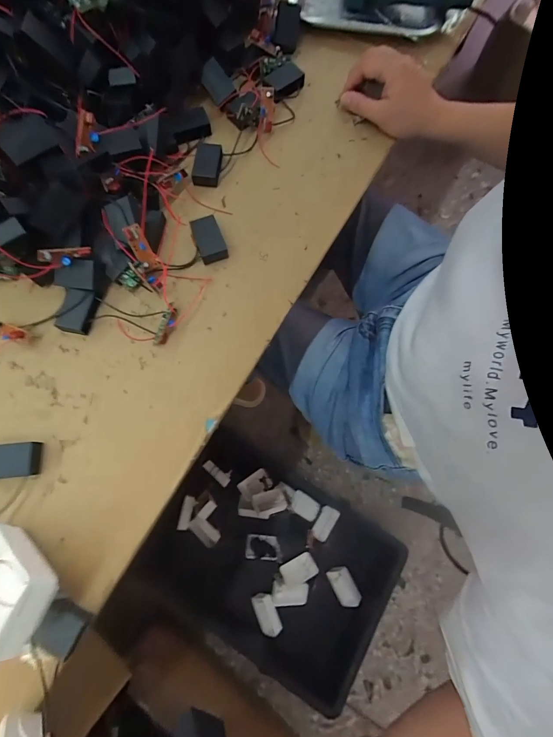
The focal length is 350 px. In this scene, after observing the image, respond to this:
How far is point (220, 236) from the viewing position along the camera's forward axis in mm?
367

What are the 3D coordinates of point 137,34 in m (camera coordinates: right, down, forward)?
(-0.149, -0.356, 0.335)

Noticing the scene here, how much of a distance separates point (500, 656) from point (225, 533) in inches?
34.76

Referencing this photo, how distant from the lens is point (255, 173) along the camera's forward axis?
397mm

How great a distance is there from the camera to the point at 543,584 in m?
0.197

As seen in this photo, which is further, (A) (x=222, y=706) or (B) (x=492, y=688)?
(A) (x=222, y=706)

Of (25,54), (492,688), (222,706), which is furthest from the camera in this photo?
(222,706)

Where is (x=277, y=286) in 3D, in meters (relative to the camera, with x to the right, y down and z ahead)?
(0.001, -0.089, 0.366)

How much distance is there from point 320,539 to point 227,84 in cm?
105.6

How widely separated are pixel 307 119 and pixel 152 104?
0.190 metres

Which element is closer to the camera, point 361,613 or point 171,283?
point 171,283

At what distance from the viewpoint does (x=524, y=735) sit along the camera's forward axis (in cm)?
21.7

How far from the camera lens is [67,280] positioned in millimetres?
335

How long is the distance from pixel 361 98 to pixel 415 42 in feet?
0.503

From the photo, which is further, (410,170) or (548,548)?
(410,170)

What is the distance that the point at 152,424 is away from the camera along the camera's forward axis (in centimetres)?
33.0

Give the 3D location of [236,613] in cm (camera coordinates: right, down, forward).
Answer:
(-11.0, 64.4, 96.8)

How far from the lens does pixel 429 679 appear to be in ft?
3.299

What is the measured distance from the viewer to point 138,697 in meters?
0.713

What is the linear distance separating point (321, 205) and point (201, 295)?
0.177m

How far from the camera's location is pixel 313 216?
0.393 metres

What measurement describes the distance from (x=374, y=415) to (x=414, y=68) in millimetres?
403

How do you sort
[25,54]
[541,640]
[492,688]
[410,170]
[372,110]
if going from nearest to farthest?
[541,640] < [492,688] < [25,54] < [372,110] < [410,170]
